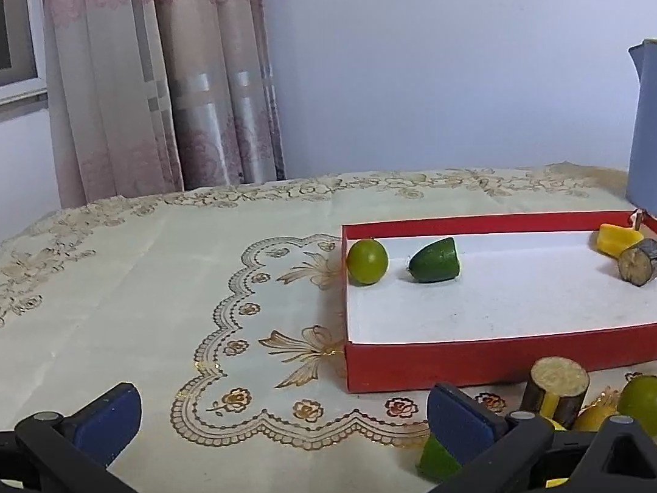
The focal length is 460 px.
- If someone at the camera is told to take the rightmost of the two, which do they pick, the dark cut cylinder at pixel <557, 385> or the round green fruit at pixel <368, 256>?
- The dark cut cylinder.
- Asked which side of the dark cut cylinder at pixel <557, 385> the round green fruit at pixel <368, 256> is on, which answer would be the truth, right or left?
- Left.
- Cropping away the half of the image with the part of the red-walled tray at pixel <533, 292>, which half would be kept, left or right?
- Left.
